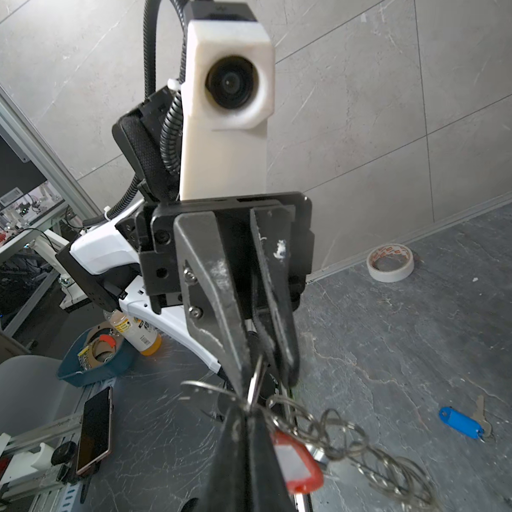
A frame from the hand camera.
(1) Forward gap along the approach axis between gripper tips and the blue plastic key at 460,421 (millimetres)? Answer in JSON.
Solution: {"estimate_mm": 187}
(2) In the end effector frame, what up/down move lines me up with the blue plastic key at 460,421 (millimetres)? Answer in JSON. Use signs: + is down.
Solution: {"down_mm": 273}
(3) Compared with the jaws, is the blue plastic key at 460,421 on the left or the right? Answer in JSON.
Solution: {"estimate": "right"}
